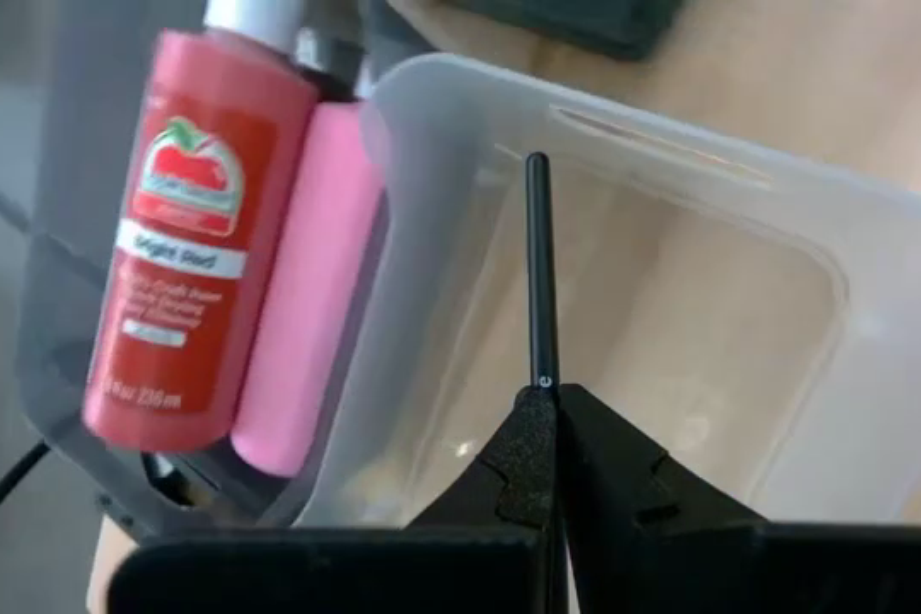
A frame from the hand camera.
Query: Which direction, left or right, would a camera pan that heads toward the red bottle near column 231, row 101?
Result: Left.
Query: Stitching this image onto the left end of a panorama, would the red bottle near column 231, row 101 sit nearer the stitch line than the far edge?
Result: No.
